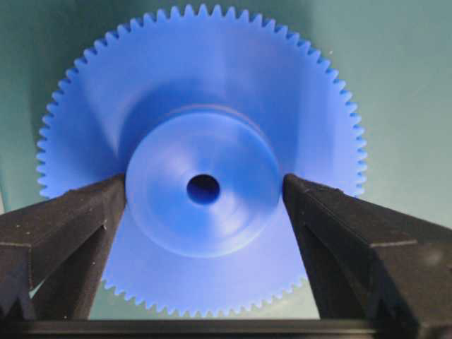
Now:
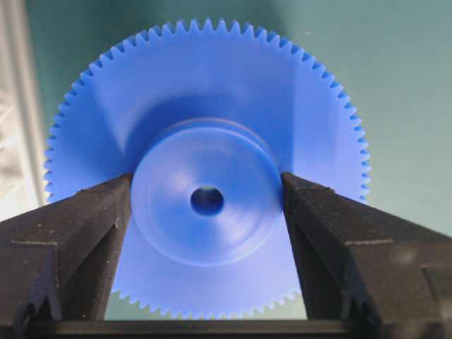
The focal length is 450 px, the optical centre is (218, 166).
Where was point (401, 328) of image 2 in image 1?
on the gripper
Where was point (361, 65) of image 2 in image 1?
[399, 79]
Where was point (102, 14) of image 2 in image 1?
[66, 12]
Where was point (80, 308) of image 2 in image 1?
on the gripper
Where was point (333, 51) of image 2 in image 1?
[363, 61]
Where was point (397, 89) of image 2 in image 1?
[442, 110]
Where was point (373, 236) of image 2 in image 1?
on the gripper
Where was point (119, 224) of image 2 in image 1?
moved
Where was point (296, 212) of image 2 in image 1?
on the gripper
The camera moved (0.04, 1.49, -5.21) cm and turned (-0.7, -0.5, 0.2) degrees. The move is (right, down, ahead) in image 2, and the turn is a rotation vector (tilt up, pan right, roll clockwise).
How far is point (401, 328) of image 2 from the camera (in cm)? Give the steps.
Match in image 1: it moves with the camera, so can't triangulate
Depth ≈ 7.8 cm
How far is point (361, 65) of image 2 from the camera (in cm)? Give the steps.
Match in image 1: (399, 79)
Lens distortion: small
With the camera's turn undone = (399, 79) rotated by (0.7, 0.5, -0.2) degrees = (404, 72)
Parallax in x = 404 - 361 = 43 px
Pixels from centre = 404 - 218 = 186 px
Depth = (focal length · move right - pixels from centre · move ahead) / parallax = (450 · 0.04 - 186 · (-5.21)) / 43 = (18 - (-969.06)) / 43 = 987.06 / 43 = 23.0 cm
